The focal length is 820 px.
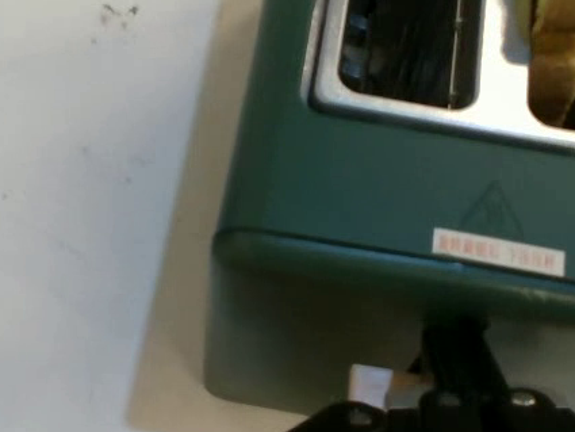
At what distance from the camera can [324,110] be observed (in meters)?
0.182

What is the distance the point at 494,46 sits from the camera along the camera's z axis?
19.3cm

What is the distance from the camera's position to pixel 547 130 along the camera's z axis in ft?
0.605

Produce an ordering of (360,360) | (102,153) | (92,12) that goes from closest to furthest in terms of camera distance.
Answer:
(360,360) < (102,153) < (92,12)

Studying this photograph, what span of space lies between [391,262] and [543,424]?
50 mm

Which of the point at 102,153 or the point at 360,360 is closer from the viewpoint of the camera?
the point at 360,360

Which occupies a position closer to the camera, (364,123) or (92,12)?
(364,123)

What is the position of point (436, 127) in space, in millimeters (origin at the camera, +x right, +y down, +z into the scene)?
(33, -20, 182)

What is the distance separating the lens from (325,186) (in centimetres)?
17.1

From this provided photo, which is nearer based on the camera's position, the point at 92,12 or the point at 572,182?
the point at 572,182

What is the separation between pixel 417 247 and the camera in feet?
0.544

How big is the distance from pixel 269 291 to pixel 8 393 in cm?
17.4

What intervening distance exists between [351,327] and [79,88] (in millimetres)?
222

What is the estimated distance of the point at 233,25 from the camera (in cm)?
38.8

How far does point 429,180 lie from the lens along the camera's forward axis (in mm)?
174

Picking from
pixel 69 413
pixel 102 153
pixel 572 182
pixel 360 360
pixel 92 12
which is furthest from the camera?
pixel 92 12

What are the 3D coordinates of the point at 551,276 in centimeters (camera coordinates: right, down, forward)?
(5.4, 1.2, 16.6)

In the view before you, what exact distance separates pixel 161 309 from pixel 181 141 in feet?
0.253

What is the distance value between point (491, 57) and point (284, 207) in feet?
0.213

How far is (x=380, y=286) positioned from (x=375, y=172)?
25 mm

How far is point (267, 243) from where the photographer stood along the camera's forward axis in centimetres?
16.4

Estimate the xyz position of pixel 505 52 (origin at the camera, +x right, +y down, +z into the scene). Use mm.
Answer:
(51, -39, 193)

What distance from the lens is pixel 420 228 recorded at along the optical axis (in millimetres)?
168
